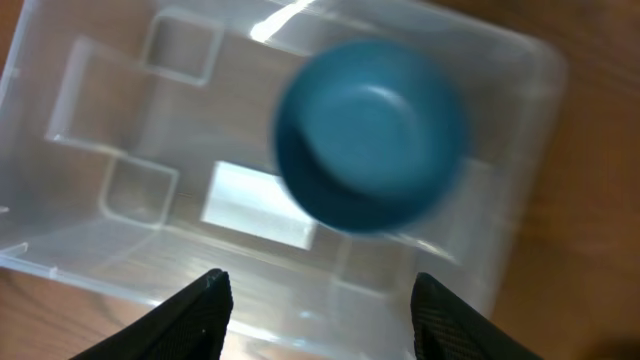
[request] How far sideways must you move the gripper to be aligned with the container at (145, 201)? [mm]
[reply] Estimate: 193 mm to the left.
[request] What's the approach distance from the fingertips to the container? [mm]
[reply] 244 mm in the pointing direction.
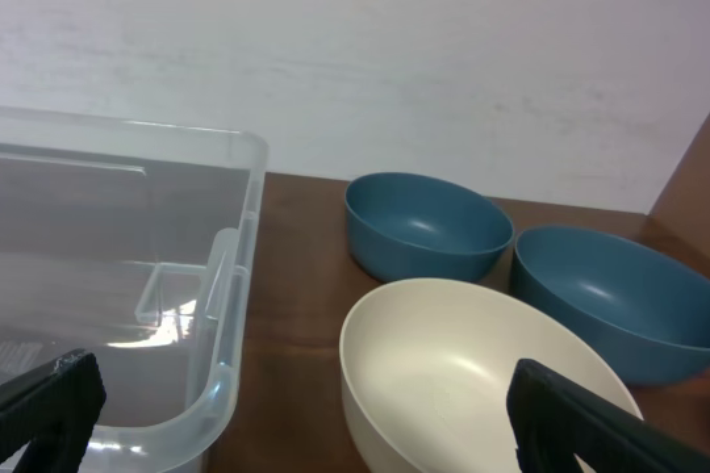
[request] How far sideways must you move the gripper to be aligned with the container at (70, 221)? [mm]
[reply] Estimate: 206 mm to the left.
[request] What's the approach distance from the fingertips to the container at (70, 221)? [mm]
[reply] 277 mm in the pointing direction.
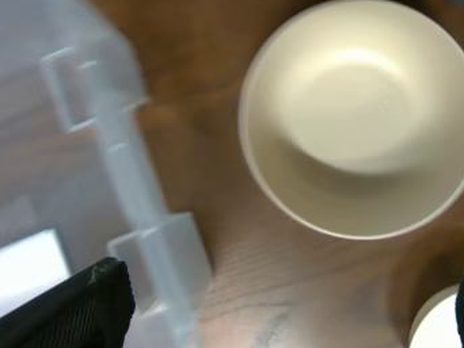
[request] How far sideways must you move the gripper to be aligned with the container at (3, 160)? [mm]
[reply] Estimate: 251 mm to the left.
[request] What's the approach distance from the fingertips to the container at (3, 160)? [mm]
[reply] 266 mm in the pointing direction.
